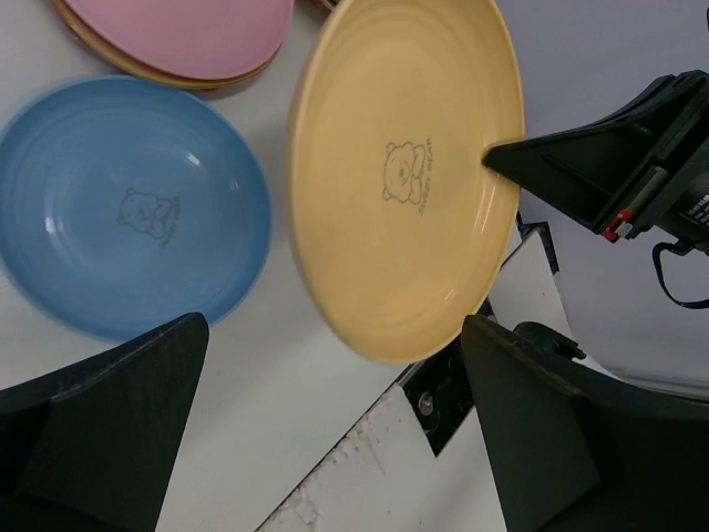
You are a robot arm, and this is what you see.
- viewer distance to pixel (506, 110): 27 cm.
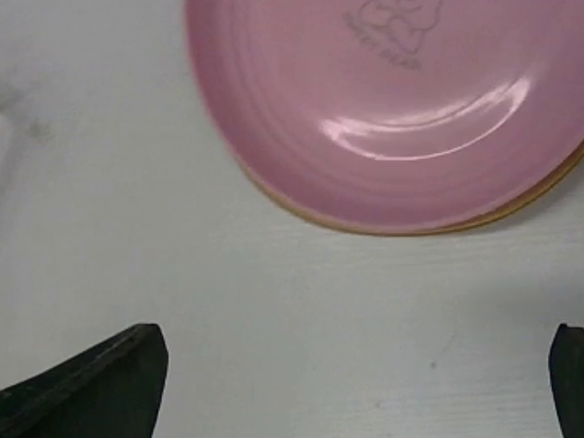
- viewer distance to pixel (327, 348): 34 cm.
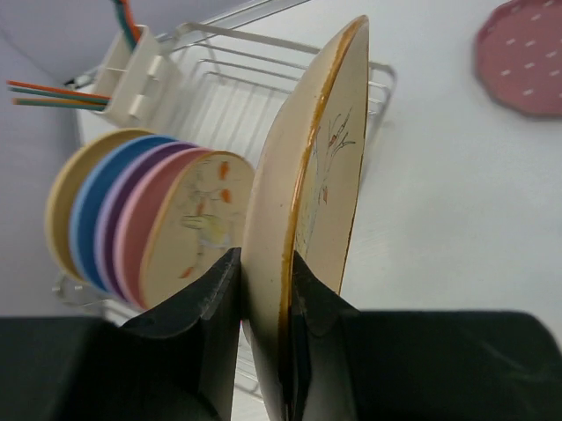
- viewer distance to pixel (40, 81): 58 cm.
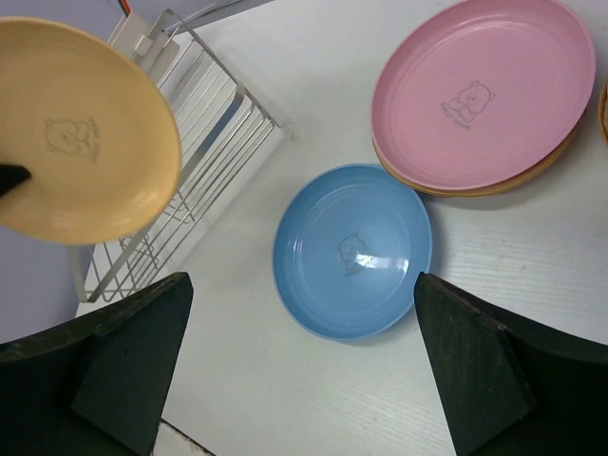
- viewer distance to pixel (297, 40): 57 cm.
